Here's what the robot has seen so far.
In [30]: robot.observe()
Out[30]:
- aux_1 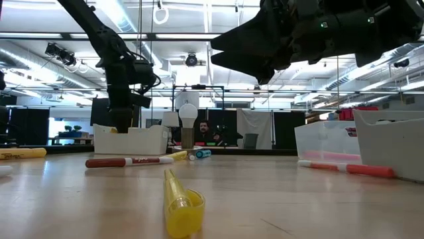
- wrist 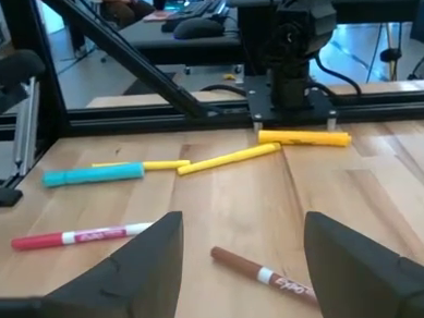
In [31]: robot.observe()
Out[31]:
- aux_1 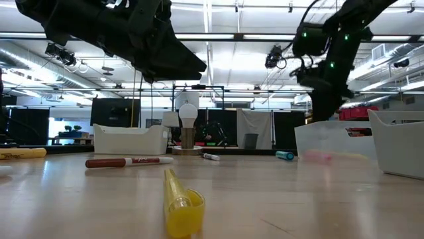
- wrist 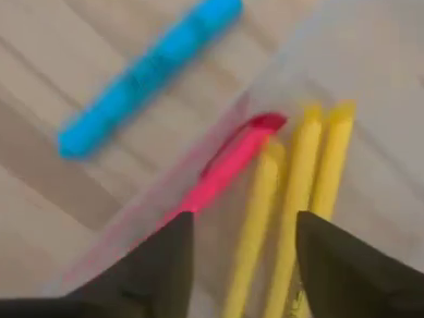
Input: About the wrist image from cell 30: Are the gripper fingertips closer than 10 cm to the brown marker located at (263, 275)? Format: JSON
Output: {"result": false}
